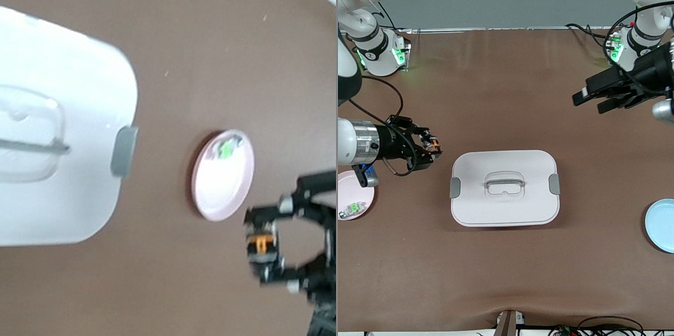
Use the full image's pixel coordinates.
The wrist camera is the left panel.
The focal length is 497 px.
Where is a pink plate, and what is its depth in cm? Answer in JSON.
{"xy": [219, 176], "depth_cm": 100.5}
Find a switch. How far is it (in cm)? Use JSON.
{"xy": [261, 247], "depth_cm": 45.3}
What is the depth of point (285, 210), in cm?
44.9
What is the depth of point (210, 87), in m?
0.928
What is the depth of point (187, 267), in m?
1.022
